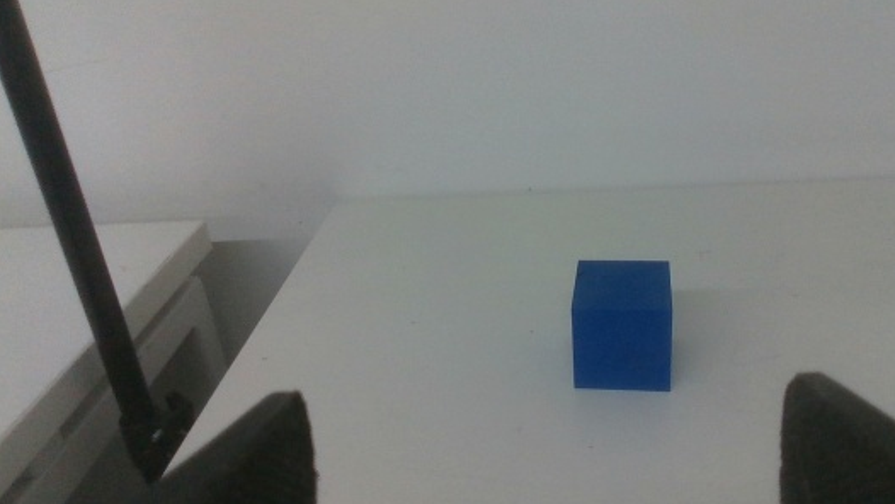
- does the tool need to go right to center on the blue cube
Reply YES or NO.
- YES
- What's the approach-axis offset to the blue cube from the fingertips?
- 24.8 cm
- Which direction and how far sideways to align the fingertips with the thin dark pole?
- Left 24.5 cm
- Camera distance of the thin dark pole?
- 41.6 cm
